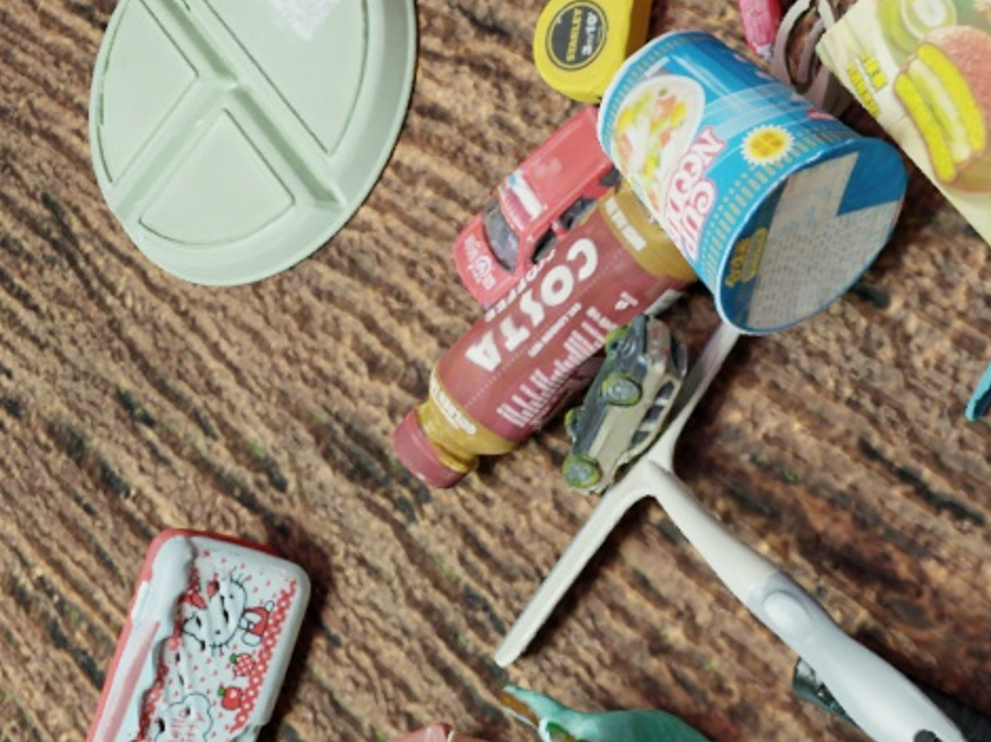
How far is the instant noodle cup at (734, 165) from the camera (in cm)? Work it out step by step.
Edge pixels: (603, 97), (872, 263)
Actual size ≈ 13.4 cm
Size in pixels = √((872 − 603)² + (263 − 97)²) = 316 px
Focal length ≈ 1940 px
Distance = focal length × actual size ÷ size in pixels = 1940 × 13.4 ÷ 316 = 82.3 cm
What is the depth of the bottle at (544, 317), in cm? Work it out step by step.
Edge pixels: (410, 470), (660, 227)
Actual size ≈ 16.2 cm
Size in pixels = √((660 − 410)² + (470 − 227)²) = 349 px
Distance = focal length × actual size ÷ size in pixels = 1940 × 16.2 ÷ 349 = 90.1 cm
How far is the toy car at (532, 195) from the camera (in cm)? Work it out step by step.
Edge pixels: (598, 137), (460, 279)
Actual size ≈ 9.4 cm
Size in pixels = √((598 − 460)² + (279 − 137)²) = 198 px
Distance = focal length × actual size ÷ size in pixels = 1940 × 9.4 ÷ 198 = 92.1 cm
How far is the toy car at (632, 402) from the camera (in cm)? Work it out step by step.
Edge pixels: (666, 324), (574, 489)
Actual size ≈ 8.5 cm
Size in pixels = √((666 − 574)² + (489 − 324)²) = 189 px
Distance = focal length × actual size ÷ size in pixels = 1940 × 8.5 ÷ 189 = 87.2 cm
